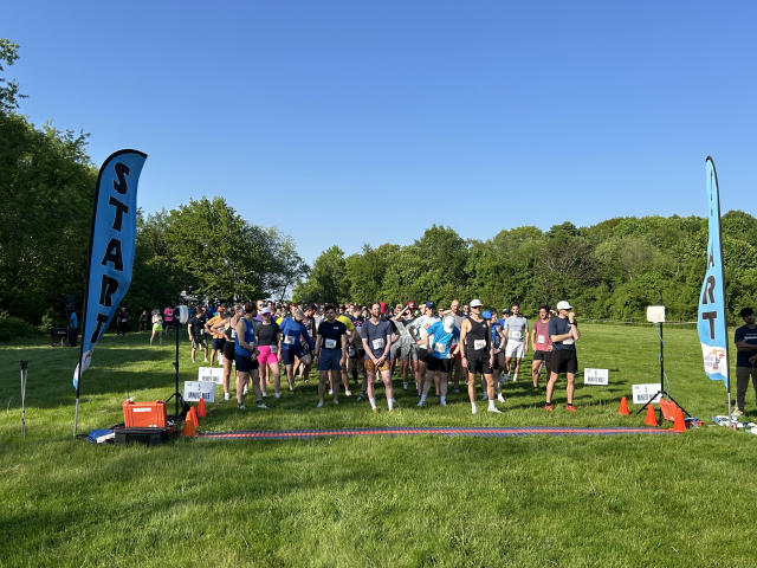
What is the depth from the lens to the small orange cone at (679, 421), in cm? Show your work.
Edge pixels: (681, 408), (677, 431)
True span across the line of sight ≈ 37.6 cm
Span in the image = sqrt((681 - 677)^2 + (431 - 408)^2) = 23 px
Focal length ≈ 480 px
Distance = focal length * true span / span in the image = 480 * 37.6 / 23 = 784.7 cm
